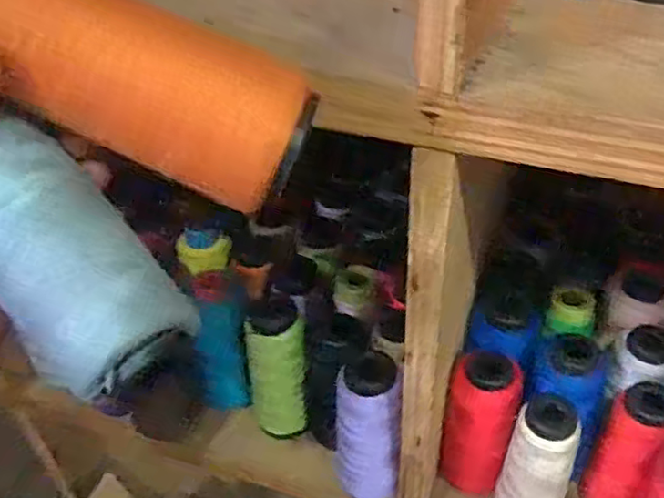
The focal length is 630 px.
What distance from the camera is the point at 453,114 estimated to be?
0.768 ft

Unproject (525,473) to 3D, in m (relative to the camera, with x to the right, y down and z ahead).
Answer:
(0.120, 0.139, 0.373)

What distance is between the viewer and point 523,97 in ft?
0.751

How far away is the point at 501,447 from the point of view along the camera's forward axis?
396 millimetres

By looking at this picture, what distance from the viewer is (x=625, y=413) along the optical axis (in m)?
0.364

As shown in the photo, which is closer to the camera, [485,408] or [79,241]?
[79,241]

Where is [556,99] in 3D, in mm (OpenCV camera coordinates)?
(83, -55, 227)

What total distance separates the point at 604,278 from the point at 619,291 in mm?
14

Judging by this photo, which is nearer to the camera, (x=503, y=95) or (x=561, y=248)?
(x=503, y=95)

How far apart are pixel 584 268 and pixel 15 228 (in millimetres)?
367

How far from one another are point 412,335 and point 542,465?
129mm

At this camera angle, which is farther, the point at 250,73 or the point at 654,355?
the point at 654,355

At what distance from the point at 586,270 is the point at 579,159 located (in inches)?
9.31

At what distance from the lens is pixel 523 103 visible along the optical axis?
227 millimetres

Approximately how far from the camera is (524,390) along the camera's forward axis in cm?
38.9

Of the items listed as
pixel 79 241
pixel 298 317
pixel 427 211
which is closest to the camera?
pixel 79 241

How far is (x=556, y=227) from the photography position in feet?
1.472

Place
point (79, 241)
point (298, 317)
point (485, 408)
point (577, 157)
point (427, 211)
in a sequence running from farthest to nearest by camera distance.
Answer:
point (298, 317), point (485, 408), point (427, 211), point (577, 157), point (79, 241)

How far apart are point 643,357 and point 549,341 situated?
62mm

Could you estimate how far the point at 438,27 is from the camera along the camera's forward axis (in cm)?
21.7

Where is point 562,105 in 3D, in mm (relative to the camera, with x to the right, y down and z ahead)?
(85, -53, 224)

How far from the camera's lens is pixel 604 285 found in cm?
43.1

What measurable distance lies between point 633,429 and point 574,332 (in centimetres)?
7.3
